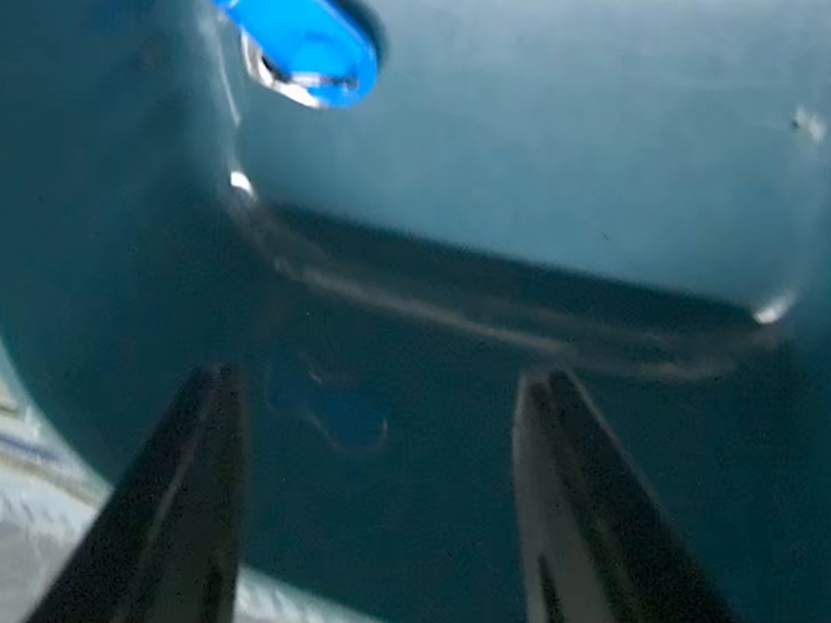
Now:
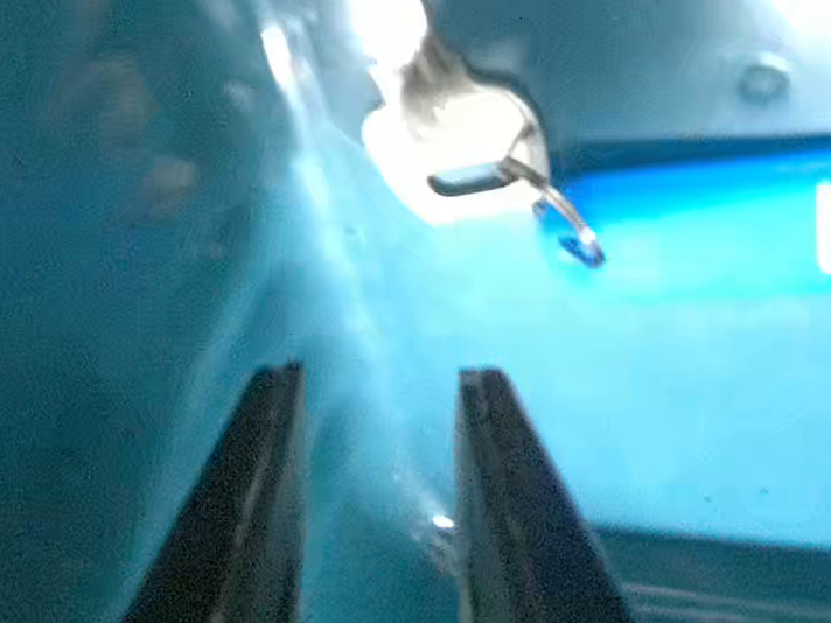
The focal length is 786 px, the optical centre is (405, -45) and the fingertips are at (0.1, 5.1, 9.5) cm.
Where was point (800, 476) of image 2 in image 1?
[498, 193]
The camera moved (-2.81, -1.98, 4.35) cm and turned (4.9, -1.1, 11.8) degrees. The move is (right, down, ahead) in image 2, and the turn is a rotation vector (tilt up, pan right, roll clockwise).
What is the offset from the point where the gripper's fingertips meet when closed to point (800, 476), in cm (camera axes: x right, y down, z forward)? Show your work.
Same point in image 1: (498, 193)
Lens distortion: small
Without the rotation = (498, 193) rotated by (-4.9, 1.1, -11.8) degrees = (572, 242)
Shift in y = 242 - 476 = -234 px
Pixels from centre = 242 - (-45) = 287 px
Depth = (focal length · move down - pixels from centre · move ahead) / shift = (786 · (-1.98) - 287 · 4.35) / (-234) = (-1556.28 - 1248.45) / (-234) = -2804.73 / (-234) = 12.0 cm
Right of the camera ≈ 6.1 cm
Down from the camera ≈ 7.4 cm
Offset = (right, down, depth) - fingertips = (6.1, 7.4, 12.0) - (0.1, 5.1, 9.5) = (6.0, 2.3, 2.5) cm
Would the fingertips close on that exact spot? no
